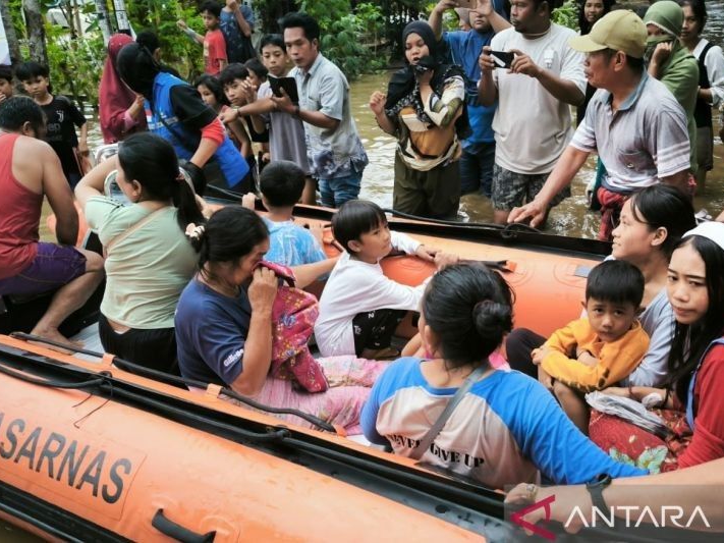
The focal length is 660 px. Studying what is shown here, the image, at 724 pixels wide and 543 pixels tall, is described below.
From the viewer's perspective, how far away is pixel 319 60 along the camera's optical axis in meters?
3.97

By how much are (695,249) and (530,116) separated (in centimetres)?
220

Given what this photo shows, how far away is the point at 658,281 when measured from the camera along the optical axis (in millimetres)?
2121

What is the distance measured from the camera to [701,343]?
5.11ft

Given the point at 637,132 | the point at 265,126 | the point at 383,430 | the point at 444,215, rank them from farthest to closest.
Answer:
the point at 265,126, the point at 444,215, the point at 637,132, the point at 383,430

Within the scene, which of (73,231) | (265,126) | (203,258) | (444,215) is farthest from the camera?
(265,126)

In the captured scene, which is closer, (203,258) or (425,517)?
(425,517)

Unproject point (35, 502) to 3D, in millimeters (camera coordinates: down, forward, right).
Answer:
(747, 2151, -1056)

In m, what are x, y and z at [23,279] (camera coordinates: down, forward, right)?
(0.04, 3.05, -1.55)

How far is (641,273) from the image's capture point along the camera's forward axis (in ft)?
6.45

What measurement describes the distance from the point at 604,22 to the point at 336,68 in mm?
1891

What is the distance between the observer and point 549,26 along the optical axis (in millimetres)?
3457

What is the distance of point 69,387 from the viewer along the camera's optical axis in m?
2.20

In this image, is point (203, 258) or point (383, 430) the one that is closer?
point (383, 430)

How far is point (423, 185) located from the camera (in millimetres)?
3884

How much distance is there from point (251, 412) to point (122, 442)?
40 centimetres

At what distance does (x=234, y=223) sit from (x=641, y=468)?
133 centimetres

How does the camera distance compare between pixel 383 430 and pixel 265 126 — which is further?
pixel 265 126

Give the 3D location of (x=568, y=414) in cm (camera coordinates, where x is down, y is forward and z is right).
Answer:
(45, 203, 65)

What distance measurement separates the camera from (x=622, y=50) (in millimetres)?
2474

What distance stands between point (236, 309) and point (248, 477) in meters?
0.53

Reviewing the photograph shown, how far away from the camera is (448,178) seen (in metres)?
3.83

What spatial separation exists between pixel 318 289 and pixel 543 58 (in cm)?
167
